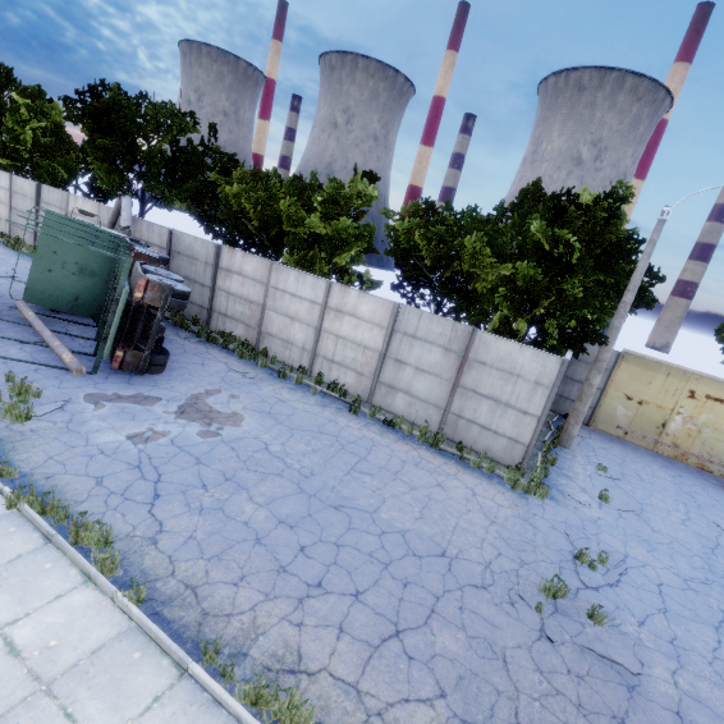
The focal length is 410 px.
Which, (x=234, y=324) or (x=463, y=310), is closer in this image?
(x=463, y=310)

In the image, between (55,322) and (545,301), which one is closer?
(545,301)

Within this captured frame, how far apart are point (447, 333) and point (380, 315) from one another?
238 centimetres

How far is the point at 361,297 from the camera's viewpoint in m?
14.3

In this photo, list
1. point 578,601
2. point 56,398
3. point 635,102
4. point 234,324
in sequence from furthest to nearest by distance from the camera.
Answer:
1. point 635,102
2. point 234,324
3. point 56,398
4. point 578,601

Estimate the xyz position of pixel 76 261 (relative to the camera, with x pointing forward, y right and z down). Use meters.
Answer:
(14.89, -10.08, -3.54)

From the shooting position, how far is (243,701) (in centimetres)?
477

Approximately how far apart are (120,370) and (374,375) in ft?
25.3

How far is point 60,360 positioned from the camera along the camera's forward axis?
1157 centimetres

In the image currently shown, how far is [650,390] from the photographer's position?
17554 mm

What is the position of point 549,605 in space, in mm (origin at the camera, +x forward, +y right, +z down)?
(7392, 3472, 4505)

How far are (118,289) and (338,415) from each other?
278 inches

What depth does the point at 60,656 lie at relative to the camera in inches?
190

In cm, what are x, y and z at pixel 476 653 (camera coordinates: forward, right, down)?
(611, 175, 442)

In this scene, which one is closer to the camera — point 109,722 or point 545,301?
point 109,722

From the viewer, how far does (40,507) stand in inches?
259

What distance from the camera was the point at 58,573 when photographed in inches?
228

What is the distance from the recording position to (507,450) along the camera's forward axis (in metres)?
12.5

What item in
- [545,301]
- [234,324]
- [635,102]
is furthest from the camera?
[635,102]

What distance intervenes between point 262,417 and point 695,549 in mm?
12264

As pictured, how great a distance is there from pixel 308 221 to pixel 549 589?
1503cm

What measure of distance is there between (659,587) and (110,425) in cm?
1273

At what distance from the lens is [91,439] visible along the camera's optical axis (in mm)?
8844
